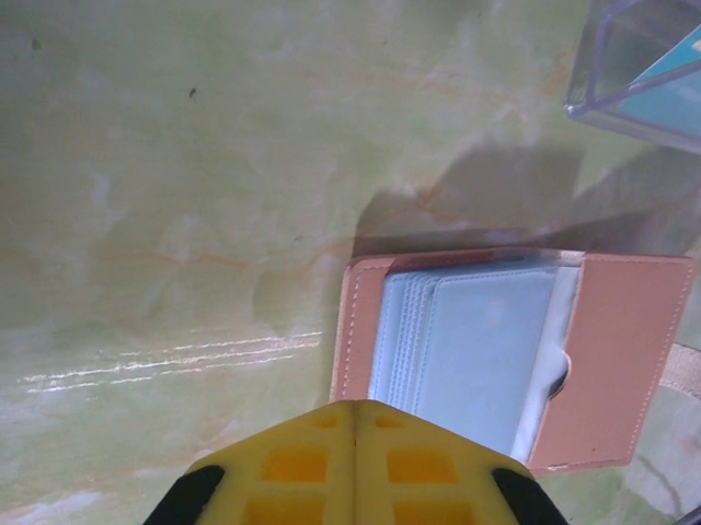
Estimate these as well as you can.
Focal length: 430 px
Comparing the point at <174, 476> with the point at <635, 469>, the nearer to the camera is the point at <174, 476>.
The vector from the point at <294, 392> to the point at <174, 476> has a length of 4.1 centimetres.
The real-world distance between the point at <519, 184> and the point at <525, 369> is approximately 6.8 centimetres.
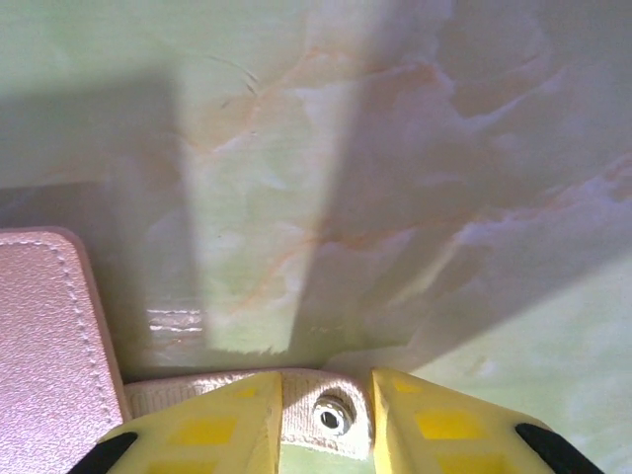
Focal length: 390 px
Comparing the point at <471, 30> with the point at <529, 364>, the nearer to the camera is the point at <471, 30>.
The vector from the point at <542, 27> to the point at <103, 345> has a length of 11.1 centimetres.
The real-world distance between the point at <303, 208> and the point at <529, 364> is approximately 6.9 centimetres.
